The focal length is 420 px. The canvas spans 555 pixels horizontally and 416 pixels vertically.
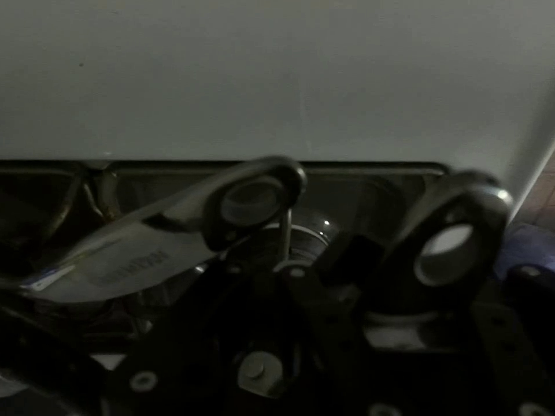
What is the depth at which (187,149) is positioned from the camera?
0.236m

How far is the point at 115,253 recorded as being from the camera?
0.143 m

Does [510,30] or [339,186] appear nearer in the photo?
[510,30]

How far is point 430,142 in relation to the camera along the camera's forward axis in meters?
0.240

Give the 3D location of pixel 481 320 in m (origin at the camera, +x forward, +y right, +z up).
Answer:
(0.099, 0.047, -0.026)

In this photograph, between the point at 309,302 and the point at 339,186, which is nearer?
the point at 309,302

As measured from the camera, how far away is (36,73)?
201mm

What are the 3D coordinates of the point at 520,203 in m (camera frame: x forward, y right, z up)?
(0.273, 0.155, 0.003)

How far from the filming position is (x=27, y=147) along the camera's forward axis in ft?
0.750

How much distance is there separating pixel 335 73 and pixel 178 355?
0.161 metres

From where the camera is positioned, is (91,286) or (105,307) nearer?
(91,286)

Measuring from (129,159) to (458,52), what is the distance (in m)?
0.180

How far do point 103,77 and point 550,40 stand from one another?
0.214 meters

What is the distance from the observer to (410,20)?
0.638 feet

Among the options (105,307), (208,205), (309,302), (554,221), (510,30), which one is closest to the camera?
(309,302)

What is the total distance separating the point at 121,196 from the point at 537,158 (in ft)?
0.810

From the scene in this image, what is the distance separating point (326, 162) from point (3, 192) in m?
0.191

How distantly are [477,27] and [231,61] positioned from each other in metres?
0.116

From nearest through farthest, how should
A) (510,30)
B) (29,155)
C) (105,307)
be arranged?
1. (510,30)
2. (29,155)
3. (105,307)

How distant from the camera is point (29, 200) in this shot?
0.255 meters

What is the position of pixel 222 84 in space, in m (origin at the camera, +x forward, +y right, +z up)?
(0.211, -0.027, 0.062)

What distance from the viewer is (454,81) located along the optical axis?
0.216 meters

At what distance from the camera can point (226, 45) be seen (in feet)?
0.649
